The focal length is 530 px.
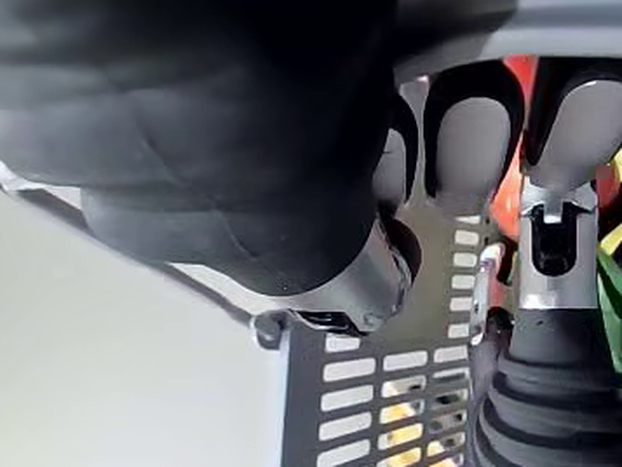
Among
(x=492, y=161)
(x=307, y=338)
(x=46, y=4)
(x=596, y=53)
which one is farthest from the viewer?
(x=307, y=338)

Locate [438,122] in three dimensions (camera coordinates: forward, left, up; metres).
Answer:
(0.096, -0.024, 0.021)

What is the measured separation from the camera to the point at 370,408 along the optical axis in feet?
1.035

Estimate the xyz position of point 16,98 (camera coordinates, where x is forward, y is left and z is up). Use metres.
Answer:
(0.057, 0.029, 0.013)

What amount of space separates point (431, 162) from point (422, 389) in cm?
26.4

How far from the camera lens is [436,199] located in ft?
0.372

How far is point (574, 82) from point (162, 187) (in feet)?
0.228

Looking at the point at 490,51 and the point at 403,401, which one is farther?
the point at 403,401

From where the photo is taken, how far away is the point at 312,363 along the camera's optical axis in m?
0.296

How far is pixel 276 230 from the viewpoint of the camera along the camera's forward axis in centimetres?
7.3

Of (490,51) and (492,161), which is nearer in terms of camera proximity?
(490,51)

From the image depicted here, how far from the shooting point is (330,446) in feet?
0.993

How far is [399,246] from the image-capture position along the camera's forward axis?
119 millimetres

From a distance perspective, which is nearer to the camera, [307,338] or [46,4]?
[46,4]

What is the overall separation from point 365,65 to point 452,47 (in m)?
0.019

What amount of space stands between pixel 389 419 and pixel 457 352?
7.1cm

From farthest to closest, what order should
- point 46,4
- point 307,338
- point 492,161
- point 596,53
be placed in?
1. point 307,338
2. point 492,161
3. point 596,53
4. point 46,4

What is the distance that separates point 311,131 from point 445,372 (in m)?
0.319

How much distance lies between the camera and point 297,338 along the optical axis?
0.287 metres

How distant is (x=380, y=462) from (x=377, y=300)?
0.249 m

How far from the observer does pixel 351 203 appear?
0.251 ft

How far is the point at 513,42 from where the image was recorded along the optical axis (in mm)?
71

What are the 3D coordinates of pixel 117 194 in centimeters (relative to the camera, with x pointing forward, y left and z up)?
(6.9, 2.4, 0.5)
